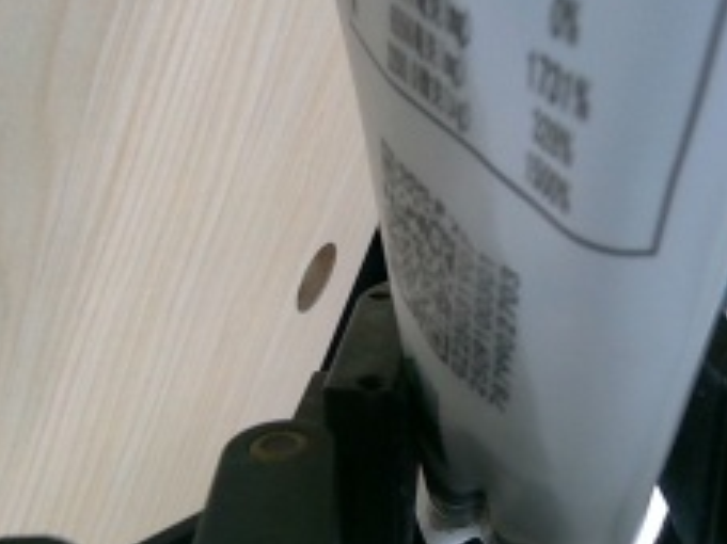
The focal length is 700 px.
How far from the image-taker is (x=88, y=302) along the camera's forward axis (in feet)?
0.854

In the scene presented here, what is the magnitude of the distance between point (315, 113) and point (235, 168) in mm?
67

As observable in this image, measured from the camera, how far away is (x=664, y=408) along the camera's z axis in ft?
0.190

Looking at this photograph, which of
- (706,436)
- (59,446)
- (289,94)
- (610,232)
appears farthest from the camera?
(289,94)

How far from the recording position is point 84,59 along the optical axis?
0.696 feet

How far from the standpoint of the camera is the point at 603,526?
6.9cm

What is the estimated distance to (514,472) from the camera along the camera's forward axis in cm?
7.1

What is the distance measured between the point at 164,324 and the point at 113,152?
9.8cm

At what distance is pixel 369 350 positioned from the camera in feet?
0.285

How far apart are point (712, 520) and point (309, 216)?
34.5 centimetres

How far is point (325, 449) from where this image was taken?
0.231 feet

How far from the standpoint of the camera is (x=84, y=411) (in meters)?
0.286

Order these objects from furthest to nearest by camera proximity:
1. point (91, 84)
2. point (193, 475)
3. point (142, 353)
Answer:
point (193, 475)
point (142, 353)
point (91, 84)

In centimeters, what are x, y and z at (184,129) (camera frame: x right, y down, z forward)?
(-6.4, -5.2, 26.6)

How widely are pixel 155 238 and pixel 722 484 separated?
0.797 feet

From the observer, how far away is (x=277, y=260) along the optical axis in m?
0.391

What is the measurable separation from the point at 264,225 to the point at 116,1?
15.9 centimetres

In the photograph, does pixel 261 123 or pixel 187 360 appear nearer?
pixel 261 123

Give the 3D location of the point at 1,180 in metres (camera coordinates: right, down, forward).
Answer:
(-0.096, -0.025, 0.204)

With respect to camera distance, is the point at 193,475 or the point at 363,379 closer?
the point at 363,379

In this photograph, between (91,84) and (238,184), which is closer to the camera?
(91,84)

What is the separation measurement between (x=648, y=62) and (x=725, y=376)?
0.044 metres

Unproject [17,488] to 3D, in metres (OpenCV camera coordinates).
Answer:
(-0.123, 0.078, 0.269)
